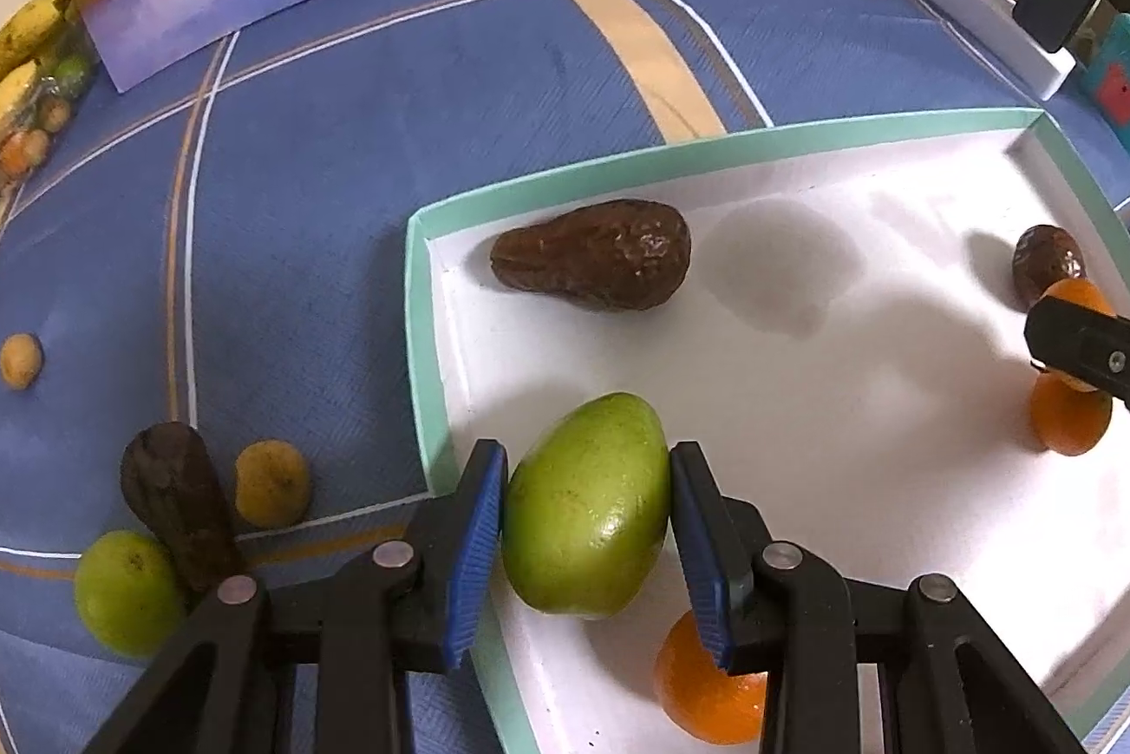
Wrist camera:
Operator: Is the wrinkled brown fruit seen at (617,252) small enough across to fit a 60 millimetres opening?
Robot: Yes
Operator: How long would the wrinkled brown fruit seen at (617,252) be if I held it up to a ruler, in mm? Roughly is fine. Say it as you would aloud.
Robot: Fifty-six millimetres
Operator: depth from camera for the wrinkled brown fruit seen at (617,252)
Report lengths in mm. Roughly is fine. Say it as you would aloud.
Robot: One hundred forty-two millimetres
Operator: What's the 3D distance the green fruit seen at (588,499) to the wrinkled brown fruit seen at (617,252), in mm? Roughly is fine. Say it as you would aloud.
Robot: Sixty-nine millimetres
